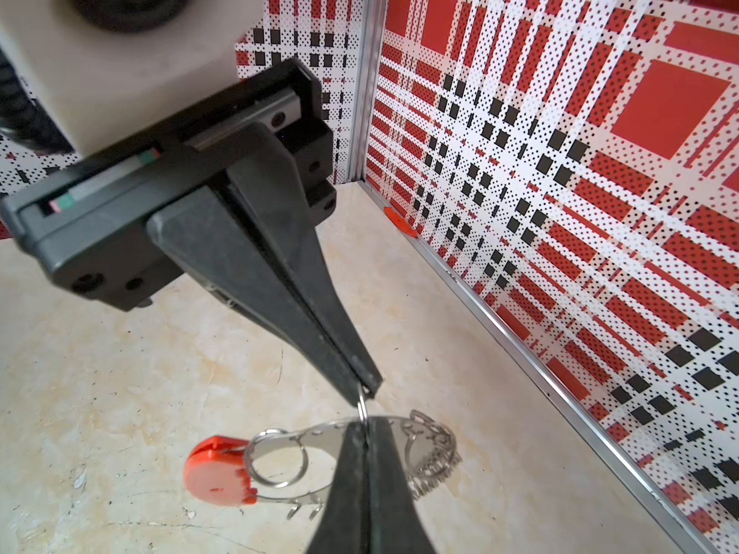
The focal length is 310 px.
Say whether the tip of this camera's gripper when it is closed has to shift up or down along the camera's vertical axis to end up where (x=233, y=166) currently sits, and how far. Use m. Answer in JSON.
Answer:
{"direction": "up", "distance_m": 0.080}

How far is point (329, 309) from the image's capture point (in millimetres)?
101

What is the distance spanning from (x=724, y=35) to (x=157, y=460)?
669 mm

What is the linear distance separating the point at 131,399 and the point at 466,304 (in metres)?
0.517

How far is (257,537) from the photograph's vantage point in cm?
30.7

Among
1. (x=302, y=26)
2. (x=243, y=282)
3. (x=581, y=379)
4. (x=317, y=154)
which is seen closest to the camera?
(x=243, y=282)

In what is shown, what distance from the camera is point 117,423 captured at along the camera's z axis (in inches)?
13.80

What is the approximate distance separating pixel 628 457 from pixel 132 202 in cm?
60.5

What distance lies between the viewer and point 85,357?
392mm

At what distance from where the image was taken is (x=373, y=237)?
649mm

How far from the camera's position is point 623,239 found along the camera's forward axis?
39.1 cm

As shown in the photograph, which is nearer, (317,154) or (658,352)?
(317,154)

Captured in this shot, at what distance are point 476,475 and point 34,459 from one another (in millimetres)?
476

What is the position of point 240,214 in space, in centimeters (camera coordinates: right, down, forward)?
(-4.0, -1.9, 9.7)

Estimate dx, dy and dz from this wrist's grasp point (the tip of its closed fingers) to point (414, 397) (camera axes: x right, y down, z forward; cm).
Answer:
(6.3, 10.5, 33.4)

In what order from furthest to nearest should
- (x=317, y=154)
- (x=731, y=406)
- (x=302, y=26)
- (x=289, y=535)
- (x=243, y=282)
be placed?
(x=302, y=26) > (x=731, y=406) > (x=289, y=535) > (x=317, y=154) > (x=243, y=282)

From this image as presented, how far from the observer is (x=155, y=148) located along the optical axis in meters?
0.097

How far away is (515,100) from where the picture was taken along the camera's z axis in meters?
0.454

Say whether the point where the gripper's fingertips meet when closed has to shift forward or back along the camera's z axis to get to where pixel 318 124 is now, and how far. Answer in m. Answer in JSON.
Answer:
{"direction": "forward", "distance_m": 0.031}

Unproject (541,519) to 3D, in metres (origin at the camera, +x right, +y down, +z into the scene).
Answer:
(0.193, 0.256, 0.358)

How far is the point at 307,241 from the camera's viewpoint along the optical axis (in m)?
0.100

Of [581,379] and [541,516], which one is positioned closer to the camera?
[541,516]

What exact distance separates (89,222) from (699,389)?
0.561 metres

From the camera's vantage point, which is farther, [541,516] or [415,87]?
[415,87]

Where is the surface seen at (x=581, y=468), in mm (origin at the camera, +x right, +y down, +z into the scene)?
(268, 227, 402)

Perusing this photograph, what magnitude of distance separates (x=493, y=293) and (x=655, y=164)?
30.0 cm

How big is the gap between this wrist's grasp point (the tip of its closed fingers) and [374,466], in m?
0.022
